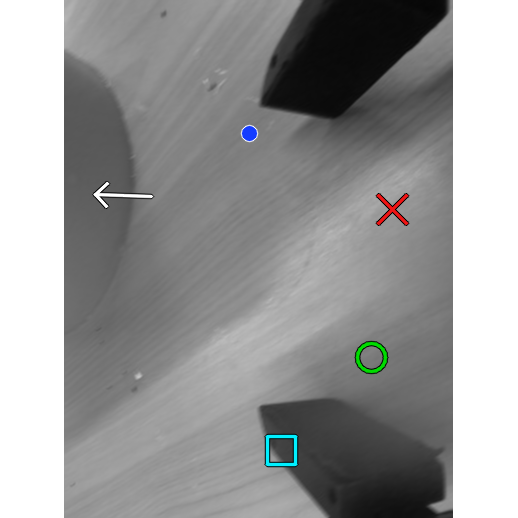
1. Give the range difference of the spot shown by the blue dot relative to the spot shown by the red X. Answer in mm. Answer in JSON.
{"result_mm": 23}
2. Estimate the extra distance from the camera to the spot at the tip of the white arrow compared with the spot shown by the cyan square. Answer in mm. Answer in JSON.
{"result_mm": 60}
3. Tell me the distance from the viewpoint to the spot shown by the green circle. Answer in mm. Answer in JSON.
{"result_mm": 95}
